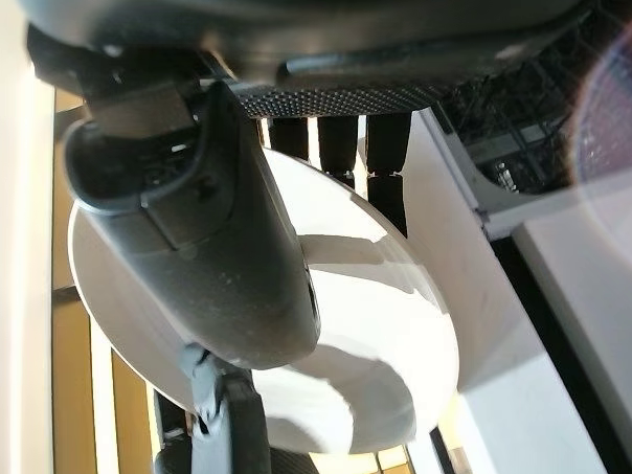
Question: What's the camera depth reading for point (230, 344) (centimetres)?
Answer: The distance between the lens and point (230, 344) is 7.7 cm.

Question: Tell me the distance from the camera to point (285, 31). (in centimetres)
Answer: The image puts point (285, 31) at a depth of 4.7 cm.

Question: Point (333, 345): more than 8.9 cm from the lens or not? Return a boolean.
Answer: True

Question: In this picture, how far from the camera is point (228, 177) (centimetres)?
Answer: Measured from the camera, point (228, 177) is 5.4 cm away.

Question: Distance from point (427, 421) to point (376, 363) (centimetres)?
Answer: The 3D distance between point (376, 363) and point (427, 421) comes to 3.7 cm.

